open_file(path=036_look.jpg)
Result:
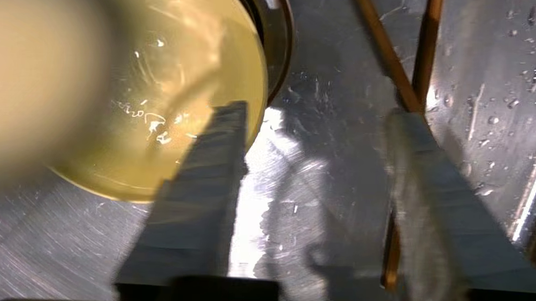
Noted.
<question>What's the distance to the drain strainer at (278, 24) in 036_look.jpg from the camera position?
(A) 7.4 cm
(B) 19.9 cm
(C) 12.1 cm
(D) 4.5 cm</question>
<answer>(B) 19.9 cm</answer>
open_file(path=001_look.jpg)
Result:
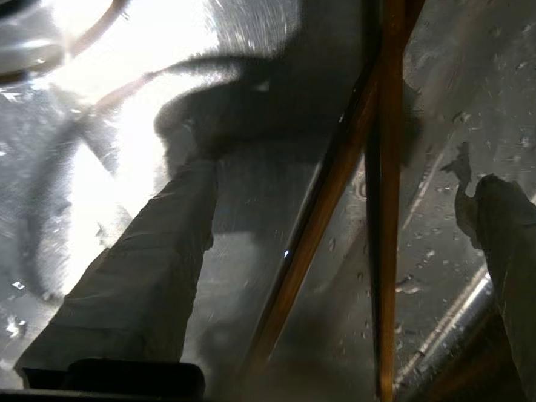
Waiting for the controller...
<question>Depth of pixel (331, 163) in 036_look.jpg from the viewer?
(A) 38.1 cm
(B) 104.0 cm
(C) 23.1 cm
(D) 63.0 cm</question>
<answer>(C) 23.1 cm</answer>
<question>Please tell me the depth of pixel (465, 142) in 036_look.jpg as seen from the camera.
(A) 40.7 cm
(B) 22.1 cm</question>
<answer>(B) 22.1 cm</answer>
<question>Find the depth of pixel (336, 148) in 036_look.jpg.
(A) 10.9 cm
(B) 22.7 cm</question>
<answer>(B) 22.7 cm</answer>
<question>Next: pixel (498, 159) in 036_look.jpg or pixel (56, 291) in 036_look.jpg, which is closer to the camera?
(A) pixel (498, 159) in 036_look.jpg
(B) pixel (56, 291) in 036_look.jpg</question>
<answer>(A) pixel (498, 159) in 036_look.jpg</answer>
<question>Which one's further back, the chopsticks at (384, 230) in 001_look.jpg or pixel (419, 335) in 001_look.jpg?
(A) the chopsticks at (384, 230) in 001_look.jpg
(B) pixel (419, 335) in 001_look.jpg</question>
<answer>(B) pixel (419, 335) in 001_look.jpg</answer>
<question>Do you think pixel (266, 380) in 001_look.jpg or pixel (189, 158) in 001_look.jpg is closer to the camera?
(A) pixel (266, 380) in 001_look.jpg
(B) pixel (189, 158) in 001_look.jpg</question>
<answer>(B) pixel (189, 158) in 001_look.jpg</answer>
